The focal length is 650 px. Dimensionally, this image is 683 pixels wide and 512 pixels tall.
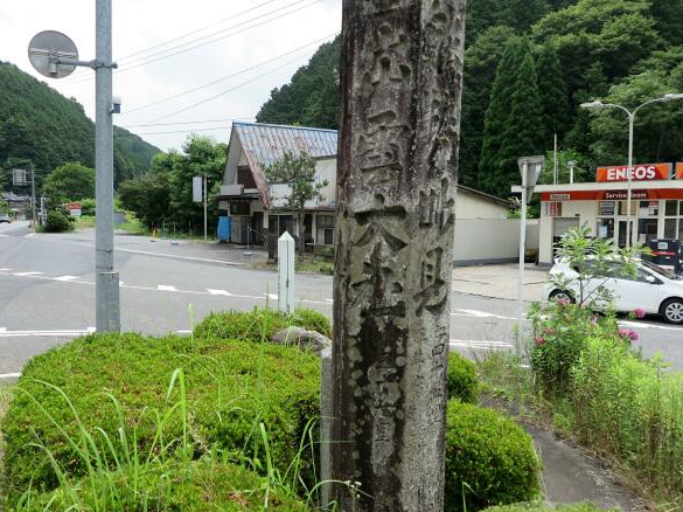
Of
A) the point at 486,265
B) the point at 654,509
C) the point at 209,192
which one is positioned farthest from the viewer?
the point at 209,192

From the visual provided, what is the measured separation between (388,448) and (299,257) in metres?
26.2

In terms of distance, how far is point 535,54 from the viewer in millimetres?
46923

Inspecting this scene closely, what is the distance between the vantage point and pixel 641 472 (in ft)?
14.3

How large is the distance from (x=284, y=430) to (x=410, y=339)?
3.58ft

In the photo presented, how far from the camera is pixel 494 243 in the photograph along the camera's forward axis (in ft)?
105

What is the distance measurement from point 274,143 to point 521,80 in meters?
18.7

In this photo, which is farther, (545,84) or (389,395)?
(545,84)

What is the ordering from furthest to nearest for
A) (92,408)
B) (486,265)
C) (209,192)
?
(209,192), (486,265), (92,408)

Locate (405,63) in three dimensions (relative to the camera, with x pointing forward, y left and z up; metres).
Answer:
(2.55, -0.25, 0.75)

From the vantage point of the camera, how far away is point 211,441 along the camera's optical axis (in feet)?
10.0

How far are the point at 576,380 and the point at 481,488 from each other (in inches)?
98.2

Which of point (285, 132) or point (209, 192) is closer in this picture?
point (285, 132)

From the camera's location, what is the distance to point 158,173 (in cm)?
5479

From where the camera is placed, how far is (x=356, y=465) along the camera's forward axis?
2603 mm

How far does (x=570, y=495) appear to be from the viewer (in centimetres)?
423

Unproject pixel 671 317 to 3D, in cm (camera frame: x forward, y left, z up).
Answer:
(1381, -710, -132)

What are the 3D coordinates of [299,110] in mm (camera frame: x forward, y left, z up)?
(56892, 3645, 12607)

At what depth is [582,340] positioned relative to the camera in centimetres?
581

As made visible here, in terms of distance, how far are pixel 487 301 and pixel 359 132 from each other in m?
15.8

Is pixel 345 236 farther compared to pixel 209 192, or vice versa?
pixel 209 192

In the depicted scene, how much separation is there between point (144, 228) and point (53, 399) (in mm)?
58006

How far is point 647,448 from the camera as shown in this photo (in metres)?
4.41
